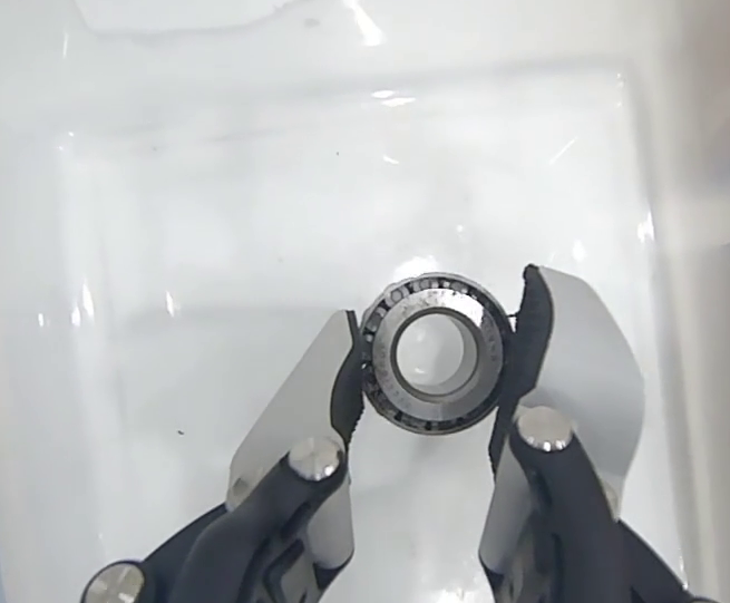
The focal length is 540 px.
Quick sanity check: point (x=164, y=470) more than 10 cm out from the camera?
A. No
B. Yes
B.

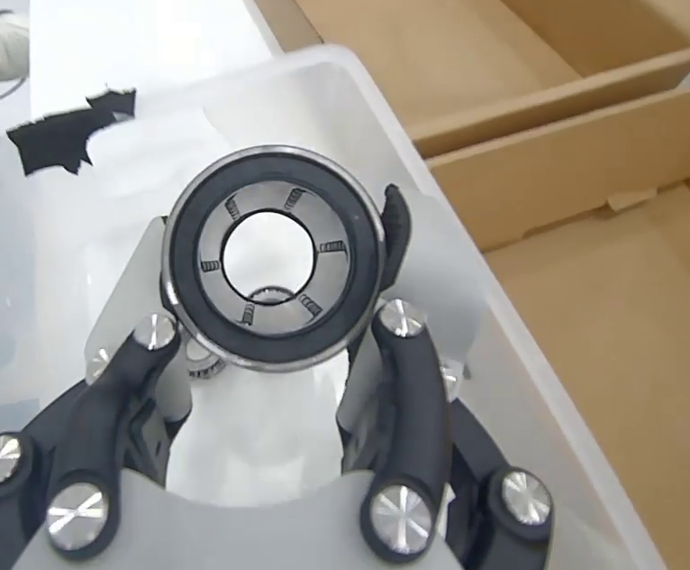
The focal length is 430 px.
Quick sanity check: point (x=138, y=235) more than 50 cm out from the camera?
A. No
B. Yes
A.

